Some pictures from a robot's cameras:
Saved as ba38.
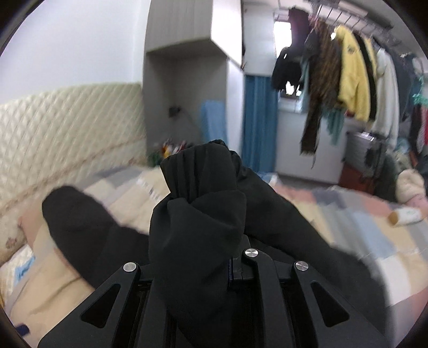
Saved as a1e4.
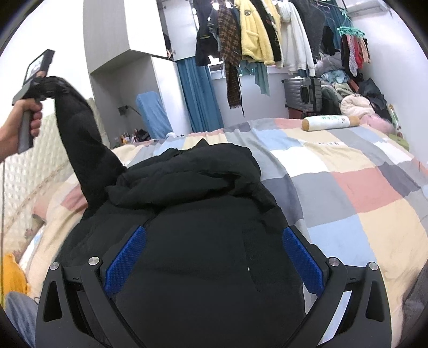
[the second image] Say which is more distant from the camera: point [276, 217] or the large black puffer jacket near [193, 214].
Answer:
The large black puffer jacket near [193, 214].
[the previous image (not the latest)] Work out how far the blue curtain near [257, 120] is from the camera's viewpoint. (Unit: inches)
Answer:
67.2 in.
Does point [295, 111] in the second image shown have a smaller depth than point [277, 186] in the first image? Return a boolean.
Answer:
False
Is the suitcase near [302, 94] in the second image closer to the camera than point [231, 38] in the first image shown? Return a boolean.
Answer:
False
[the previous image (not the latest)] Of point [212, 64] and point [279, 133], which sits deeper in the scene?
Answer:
Point [279, 133].
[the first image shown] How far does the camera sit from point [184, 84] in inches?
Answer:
43.5 in.
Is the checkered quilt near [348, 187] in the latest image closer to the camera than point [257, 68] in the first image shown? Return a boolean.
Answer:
True
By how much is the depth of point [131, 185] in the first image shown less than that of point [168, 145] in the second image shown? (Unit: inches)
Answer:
13.1 in.
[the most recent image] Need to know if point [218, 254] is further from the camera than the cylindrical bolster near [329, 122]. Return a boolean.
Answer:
False
